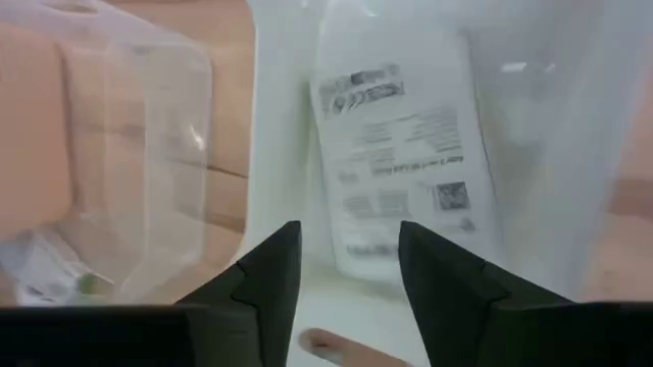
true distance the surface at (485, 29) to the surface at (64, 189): 38 cm
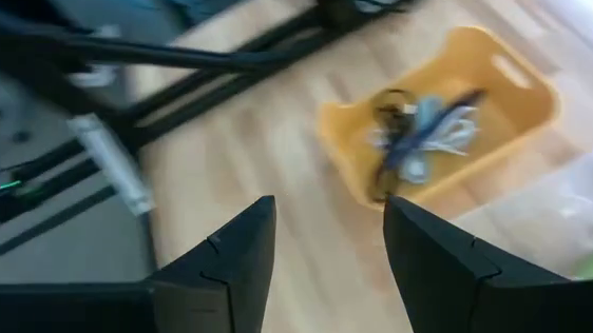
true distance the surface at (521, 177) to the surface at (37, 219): 69 cm
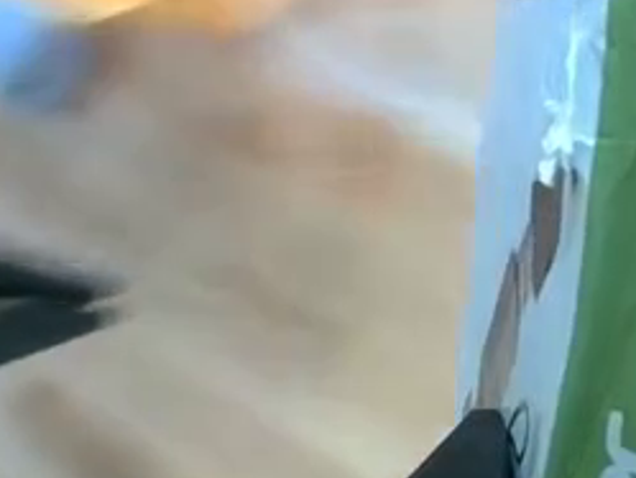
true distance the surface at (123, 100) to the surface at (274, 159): 8 cm
